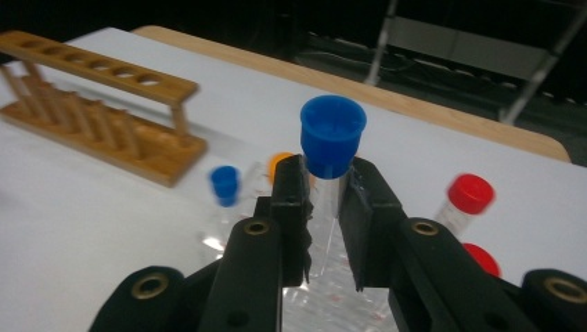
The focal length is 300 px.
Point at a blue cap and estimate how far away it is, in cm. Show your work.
Location: (332, 115)
Edge pixels: (333, 96), (333, 177)
Span in the image = 177 - 96 = 81 px
Physical span ≈ 1.9 cm
Depth = focal length × physical span / span in the image = 300 × 1.9 / 81 = 7.0 cm
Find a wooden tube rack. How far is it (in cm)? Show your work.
Location: (155, 150)
Edge pixels: (85, 151), (113, 58)
Span in the image = √((113 - 85)² + (151 - 58)²) = 97 px
Physical span ≈ 10.1 cm
Depth = focal length × physical span / span in the image = 300 × 10.1 / 97 = 31.2 cm
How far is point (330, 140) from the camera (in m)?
0.061
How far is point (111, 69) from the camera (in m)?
0.293
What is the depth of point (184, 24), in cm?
147.8
